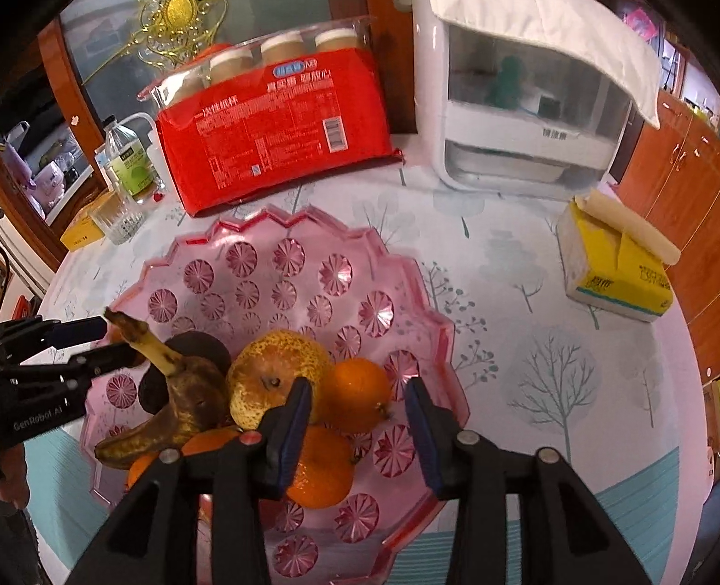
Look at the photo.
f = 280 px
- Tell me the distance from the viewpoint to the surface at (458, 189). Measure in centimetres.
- 30.8 cm
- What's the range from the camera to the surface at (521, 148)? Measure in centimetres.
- 22.9 cm
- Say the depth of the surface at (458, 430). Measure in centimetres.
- 8.2 cm
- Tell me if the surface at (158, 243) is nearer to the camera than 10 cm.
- no
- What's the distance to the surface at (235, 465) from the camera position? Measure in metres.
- 0.060 m
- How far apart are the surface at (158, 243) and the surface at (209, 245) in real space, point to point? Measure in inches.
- 7.7 in
